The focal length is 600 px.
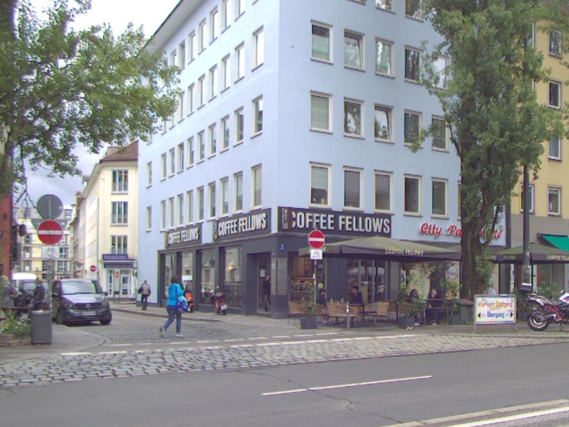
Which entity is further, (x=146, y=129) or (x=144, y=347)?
(x=146, y=129)

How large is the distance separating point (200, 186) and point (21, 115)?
18.2m

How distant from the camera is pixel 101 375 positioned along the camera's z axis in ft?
32.1

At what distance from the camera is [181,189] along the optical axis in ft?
115

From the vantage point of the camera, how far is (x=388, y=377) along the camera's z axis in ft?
29.0

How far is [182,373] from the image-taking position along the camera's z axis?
9.85m

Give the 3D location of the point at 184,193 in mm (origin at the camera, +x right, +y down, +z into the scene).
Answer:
(-5671, -1057, 34742)

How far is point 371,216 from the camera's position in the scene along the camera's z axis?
26780 mm

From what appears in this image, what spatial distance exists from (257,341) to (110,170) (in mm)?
49197

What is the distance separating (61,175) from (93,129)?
1.71 meters

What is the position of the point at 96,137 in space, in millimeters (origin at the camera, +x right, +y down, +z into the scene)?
(-4650, -1786, 15330)

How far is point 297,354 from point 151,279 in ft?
96.6

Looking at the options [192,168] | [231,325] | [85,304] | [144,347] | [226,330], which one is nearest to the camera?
[144,347]

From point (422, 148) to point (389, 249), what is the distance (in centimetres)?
1068

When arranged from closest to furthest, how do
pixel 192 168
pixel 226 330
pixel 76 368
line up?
pixel 76 368
pixel 226 330
pixel 192 168

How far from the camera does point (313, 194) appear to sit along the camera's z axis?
26983 millimetres

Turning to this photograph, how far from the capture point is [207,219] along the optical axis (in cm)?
3124

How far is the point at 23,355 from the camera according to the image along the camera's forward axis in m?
11.3

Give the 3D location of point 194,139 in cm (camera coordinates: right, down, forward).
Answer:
(-493, -385, 3354)

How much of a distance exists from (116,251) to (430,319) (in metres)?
40.1

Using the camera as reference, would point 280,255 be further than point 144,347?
Yes

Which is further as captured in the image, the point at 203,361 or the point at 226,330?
the point at 226,330

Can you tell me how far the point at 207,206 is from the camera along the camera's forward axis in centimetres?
3168
